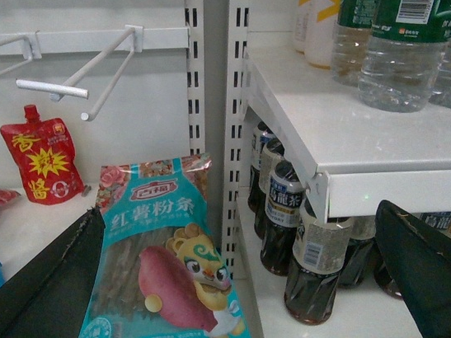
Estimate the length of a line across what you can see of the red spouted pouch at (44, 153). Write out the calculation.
Physical size ≈ 9.2 cm
Endpoints: (17, 165), (71, 142)
Apparent size = √((71 - 17)² + (165 - 142)²) = 59 px
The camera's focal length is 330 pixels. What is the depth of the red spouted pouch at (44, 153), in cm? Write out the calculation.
Distance = focal length × physical size / apparent size = 330 × 9.2 / 59 = 51.5 cm
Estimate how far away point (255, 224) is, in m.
0.591
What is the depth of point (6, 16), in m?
0.461
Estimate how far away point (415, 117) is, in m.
0.297
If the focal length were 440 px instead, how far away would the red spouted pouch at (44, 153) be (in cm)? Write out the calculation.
Distance = focal length × physical size / apparent size = 440 × 9.2 / 59 = 68.6 cm
